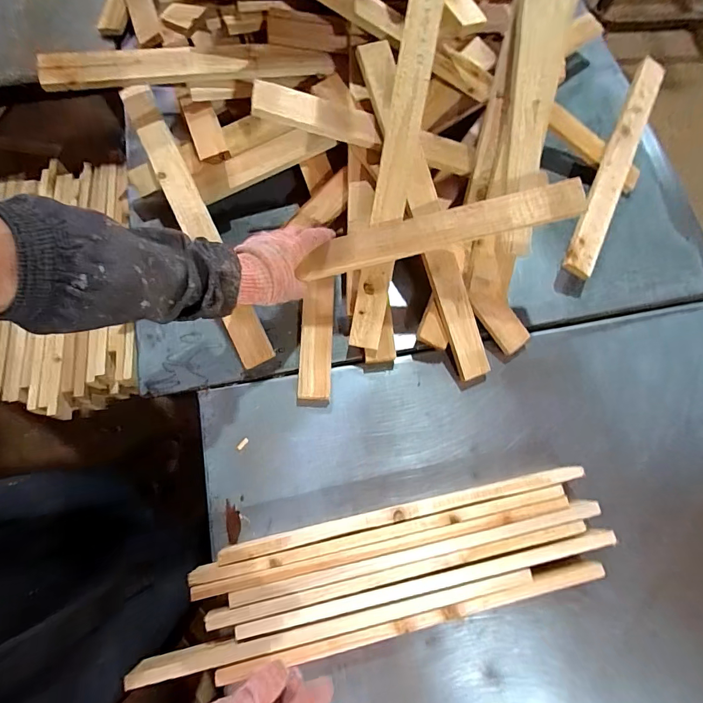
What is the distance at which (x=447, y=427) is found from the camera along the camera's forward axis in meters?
0.602

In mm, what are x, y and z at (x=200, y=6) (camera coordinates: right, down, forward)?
(-236, -541, 620)

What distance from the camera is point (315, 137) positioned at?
0.642 metres

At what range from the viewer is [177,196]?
2.042 ft

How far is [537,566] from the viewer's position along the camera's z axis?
20.57 inches

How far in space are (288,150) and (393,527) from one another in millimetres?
598

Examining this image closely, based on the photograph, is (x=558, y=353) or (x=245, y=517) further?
(x=558, y=353)

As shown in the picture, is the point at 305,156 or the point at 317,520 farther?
the point at 305,156

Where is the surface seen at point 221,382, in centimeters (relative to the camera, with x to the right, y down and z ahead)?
(-19.7, 4.7, 60.3)

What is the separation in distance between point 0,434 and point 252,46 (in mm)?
1331

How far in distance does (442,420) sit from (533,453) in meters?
0.145

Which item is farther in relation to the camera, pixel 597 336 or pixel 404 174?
pixel 597 336

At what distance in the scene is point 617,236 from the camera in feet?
2.253

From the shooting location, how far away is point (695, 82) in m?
1.683

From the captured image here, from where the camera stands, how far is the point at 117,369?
70.9cm

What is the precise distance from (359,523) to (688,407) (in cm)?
55.4

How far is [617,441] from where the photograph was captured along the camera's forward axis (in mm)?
604

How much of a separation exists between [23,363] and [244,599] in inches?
23.22

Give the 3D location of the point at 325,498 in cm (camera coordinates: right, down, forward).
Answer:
(-3.7, 21.1, 56.7)

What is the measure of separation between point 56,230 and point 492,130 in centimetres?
58.1

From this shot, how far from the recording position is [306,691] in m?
0.401
